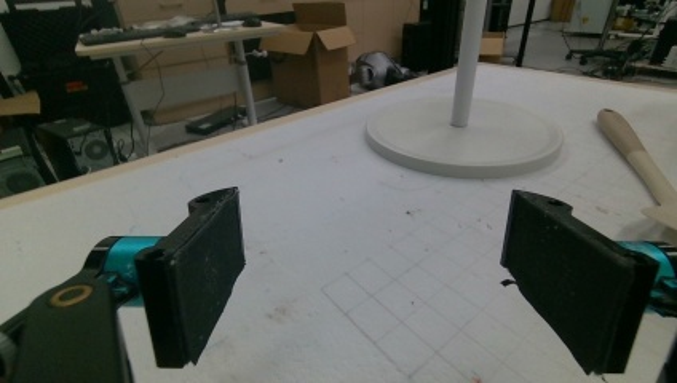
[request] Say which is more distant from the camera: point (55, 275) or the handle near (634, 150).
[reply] The handle near (634, 150).
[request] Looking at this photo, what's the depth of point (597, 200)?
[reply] 10.8 inches.
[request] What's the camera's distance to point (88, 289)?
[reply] 2.4 inches.
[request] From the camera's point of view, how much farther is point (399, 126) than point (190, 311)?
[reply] 12.9 inches.
